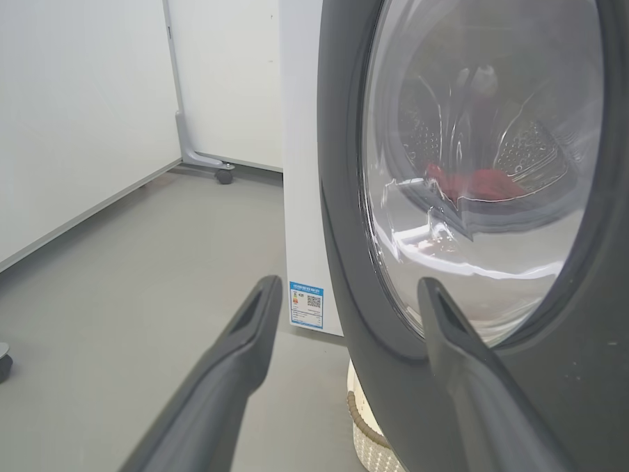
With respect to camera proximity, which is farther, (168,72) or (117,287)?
(168,72)

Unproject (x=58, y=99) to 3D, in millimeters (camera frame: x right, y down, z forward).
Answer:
(-554, -296, 784)

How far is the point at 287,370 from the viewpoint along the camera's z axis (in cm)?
60.1

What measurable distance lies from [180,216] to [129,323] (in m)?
0.403

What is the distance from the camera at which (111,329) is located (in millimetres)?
679

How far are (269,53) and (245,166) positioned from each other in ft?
1.258

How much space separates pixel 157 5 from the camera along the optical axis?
943 millimetres

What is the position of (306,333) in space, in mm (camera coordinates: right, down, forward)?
(-13, 188, 668)

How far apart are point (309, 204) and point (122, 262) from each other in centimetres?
57.2

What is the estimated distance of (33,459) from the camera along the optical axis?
48.4cm

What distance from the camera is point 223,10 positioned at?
920mm

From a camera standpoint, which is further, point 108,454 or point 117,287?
point 117,287

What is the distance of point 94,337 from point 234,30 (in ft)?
2.673

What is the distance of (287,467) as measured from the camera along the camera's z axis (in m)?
0.468

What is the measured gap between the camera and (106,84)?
880mm

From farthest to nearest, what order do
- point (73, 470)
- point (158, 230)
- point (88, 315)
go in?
point (158, 230) → point (88, 315) → point (73, 470)

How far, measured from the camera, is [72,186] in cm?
87.6

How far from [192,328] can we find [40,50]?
63.9cm

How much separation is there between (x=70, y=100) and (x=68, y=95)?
11 mm

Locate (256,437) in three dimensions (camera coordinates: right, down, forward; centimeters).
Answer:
(-8.2, 29.0, 50.5)

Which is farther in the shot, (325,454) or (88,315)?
(88,315)

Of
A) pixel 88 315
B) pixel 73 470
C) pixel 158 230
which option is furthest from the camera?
pixel 158 230

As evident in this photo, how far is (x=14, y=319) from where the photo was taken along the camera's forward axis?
0.701m
